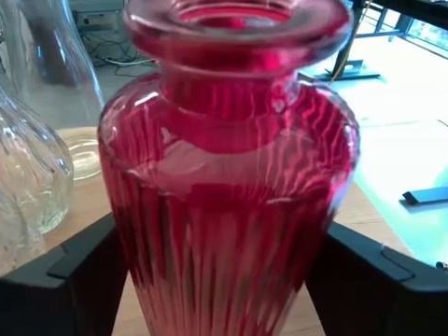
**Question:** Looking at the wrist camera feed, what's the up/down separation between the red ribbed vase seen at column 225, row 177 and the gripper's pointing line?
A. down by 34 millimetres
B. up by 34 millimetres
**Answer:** B.

